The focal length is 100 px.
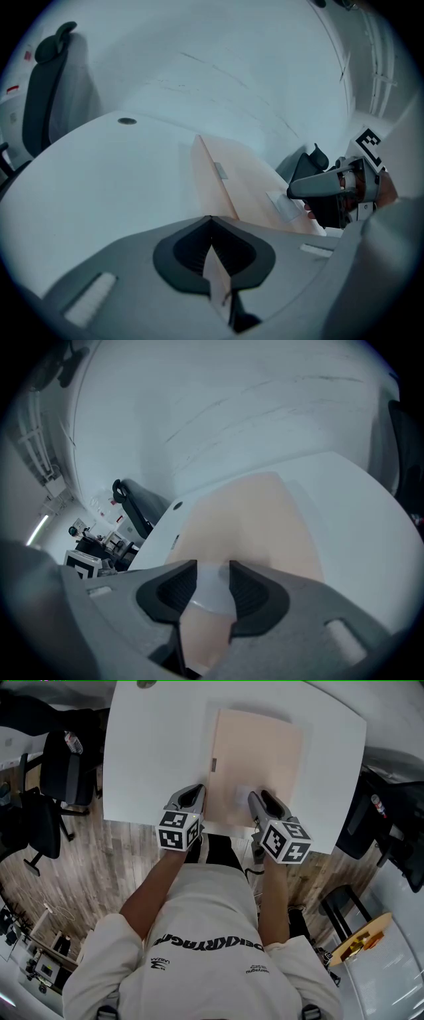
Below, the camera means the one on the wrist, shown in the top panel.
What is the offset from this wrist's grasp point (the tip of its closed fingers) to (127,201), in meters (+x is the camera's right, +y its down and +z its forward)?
(-0.136, -0.003, 0.012)

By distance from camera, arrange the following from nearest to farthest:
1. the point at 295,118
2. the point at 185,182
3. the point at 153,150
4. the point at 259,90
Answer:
the point at 185,182, the point at 153,150, the point at 259,90, the point at 295,118

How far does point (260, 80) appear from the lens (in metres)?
0.384

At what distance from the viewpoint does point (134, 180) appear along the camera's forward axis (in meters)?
0.153

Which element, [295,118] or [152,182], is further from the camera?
[295,118]

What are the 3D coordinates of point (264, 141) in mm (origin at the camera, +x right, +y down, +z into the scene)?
(366, -190, 632)

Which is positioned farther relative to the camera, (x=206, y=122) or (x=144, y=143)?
(x=206, y=122)

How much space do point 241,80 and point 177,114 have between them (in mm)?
345

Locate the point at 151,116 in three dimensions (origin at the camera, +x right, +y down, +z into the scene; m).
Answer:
(-0.270, -0.232, 0.378)

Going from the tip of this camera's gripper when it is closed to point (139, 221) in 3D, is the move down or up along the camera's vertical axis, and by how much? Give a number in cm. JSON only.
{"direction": "down", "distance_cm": 2.2}

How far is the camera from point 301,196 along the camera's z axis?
0.132 metres

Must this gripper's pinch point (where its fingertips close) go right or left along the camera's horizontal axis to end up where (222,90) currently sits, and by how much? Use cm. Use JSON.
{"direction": "right", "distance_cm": 4.4}

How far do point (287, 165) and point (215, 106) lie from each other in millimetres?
936

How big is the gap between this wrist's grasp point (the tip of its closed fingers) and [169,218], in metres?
0.084

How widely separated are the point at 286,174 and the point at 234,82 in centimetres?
110.5

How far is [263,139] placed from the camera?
0.619 meters

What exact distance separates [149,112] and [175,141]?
226 millimetres

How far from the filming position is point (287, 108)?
51.0 centimetres

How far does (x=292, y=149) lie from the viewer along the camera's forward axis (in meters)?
0.768

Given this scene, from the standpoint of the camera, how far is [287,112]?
531mm

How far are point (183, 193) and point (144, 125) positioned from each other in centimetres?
29.1

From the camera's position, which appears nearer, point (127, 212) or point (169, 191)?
point (127, 212)

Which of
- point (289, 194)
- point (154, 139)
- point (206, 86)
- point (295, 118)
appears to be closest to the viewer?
point (289, 194)

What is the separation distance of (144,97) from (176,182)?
1.357ft

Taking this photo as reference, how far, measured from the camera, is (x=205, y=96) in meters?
0.391

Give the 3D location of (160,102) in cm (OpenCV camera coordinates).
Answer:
(-22.0, -28.4, 35.8)

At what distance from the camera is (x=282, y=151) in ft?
2.431
